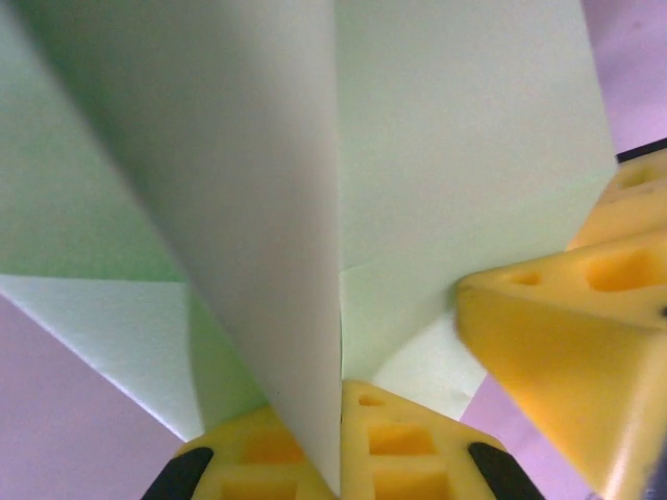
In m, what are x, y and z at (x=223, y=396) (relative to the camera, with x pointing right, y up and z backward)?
(-0.023, -0.030, -0.083)

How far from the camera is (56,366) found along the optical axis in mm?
72

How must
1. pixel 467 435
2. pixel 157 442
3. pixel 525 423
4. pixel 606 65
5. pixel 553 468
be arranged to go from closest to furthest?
pixel 467 435
pixel 157 442
pixel 606 65
pixel 525 423
pixel 553 468

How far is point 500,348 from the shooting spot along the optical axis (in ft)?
0.240

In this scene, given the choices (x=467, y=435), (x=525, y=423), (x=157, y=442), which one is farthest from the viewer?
(x=525, y=423)

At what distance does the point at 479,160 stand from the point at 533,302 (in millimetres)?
39

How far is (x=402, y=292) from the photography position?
0.091 m

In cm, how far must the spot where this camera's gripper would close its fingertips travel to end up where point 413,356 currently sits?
2.0

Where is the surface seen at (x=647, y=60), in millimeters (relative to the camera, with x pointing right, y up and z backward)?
(106, 64, -138)

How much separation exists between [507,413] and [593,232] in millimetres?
94

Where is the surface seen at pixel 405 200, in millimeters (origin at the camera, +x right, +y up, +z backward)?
(15, 11, -88)

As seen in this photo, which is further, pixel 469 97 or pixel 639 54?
pixel 639 54

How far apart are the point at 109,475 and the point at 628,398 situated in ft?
0.304

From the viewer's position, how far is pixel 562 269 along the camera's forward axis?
70mm

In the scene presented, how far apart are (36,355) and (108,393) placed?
15 millimetres

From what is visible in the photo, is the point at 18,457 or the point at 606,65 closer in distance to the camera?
the point at 18,457

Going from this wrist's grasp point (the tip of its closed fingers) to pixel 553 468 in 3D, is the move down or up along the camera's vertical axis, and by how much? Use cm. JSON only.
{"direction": "down", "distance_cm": 6.6}

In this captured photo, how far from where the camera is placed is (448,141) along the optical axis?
0.291ft

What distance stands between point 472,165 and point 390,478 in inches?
2.53

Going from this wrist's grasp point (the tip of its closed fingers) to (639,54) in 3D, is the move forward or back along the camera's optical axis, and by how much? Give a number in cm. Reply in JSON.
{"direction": "forward", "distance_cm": 4.1}

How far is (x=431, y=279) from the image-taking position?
0.091 meters

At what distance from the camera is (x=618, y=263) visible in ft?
0.215

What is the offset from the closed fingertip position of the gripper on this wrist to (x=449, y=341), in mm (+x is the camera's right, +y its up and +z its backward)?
(26, 13, -4)

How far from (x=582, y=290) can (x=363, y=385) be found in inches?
1.81

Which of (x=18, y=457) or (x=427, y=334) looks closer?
(x=18, y=457)

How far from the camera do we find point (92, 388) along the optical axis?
0.249 feet

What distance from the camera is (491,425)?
15.0 cm
